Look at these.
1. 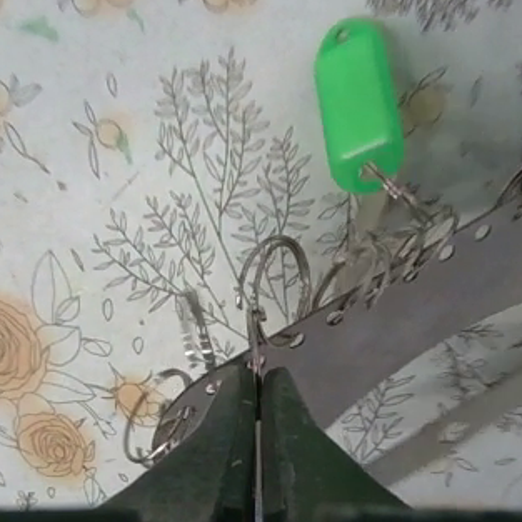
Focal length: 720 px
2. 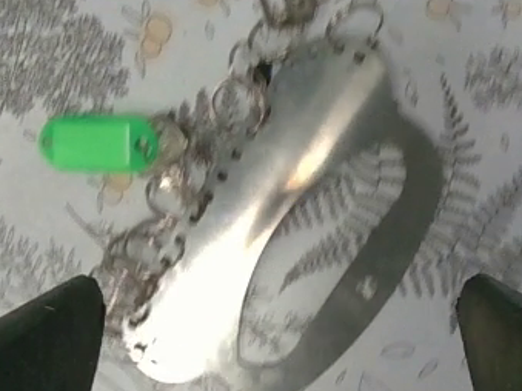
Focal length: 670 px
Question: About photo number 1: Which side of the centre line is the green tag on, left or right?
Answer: right

